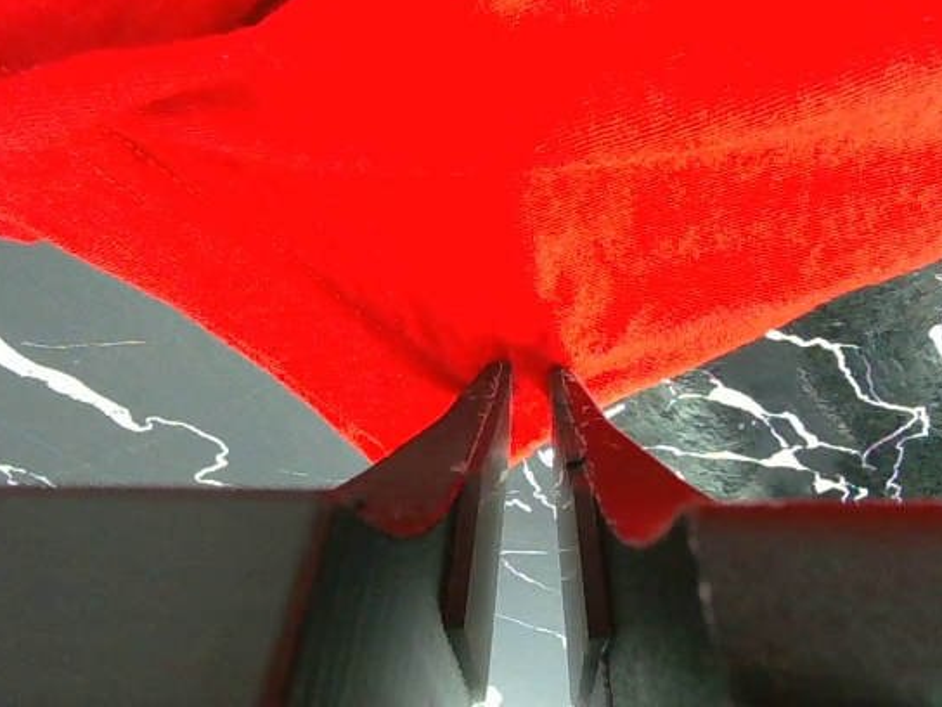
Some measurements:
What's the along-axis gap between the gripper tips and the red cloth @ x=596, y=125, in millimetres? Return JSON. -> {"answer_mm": 11}
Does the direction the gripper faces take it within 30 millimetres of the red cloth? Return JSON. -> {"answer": false}
